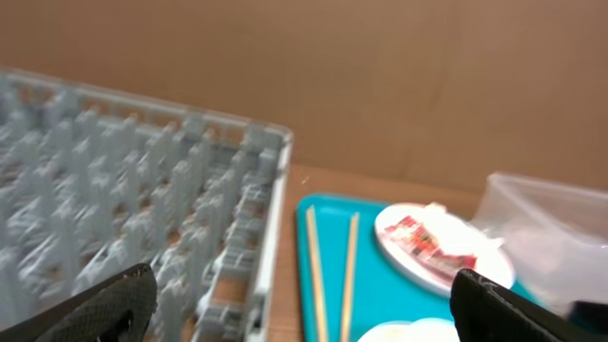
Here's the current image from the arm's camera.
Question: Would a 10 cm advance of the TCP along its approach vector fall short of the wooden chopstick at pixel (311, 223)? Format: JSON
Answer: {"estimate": true}

